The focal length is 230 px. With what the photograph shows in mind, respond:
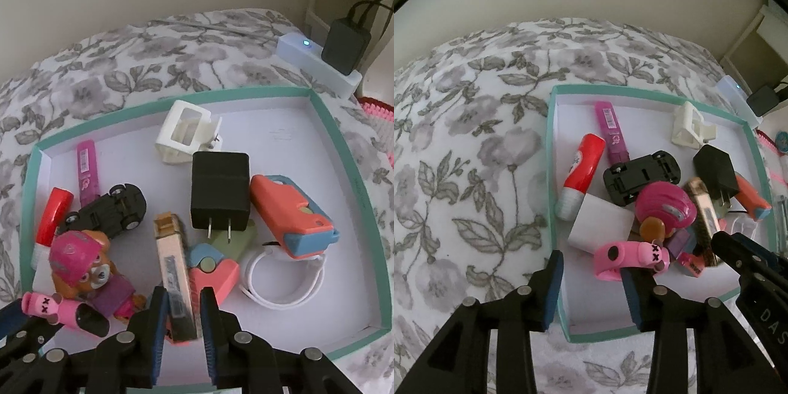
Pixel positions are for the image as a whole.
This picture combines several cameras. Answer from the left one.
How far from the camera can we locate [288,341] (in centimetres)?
14.0

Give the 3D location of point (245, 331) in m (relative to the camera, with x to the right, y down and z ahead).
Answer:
(0.020, 0.051, 0.077)

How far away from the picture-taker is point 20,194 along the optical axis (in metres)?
0.21

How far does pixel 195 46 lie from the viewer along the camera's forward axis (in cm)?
27.8

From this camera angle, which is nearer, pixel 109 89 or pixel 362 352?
pixel 362 352

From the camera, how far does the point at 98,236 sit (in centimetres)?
12.8

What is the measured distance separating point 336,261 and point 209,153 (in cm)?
13.4

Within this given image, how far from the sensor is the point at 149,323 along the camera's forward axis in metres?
0.08

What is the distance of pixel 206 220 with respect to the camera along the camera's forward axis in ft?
0.50

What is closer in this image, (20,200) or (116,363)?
(116,363)

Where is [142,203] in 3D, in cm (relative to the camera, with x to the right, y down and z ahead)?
(-4.0, 0.4, 16.5)

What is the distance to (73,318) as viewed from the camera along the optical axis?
0.338 ft

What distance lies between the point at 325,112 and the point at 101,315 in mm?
250

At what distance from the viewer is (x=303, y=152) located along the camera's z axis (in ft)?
0.66

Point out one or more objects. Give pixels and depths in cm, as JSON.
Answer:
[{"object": "gold lighter", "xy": [174, 268], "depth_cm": 13.1}, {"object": "teal tray", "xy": [361, 197], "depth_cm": 16.0}]

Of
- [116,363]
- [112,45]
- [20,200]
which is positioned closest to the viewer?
[116,363]

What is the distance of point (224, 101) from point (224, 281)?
16.0 cm

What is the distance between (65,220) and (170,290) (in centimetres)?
10.4
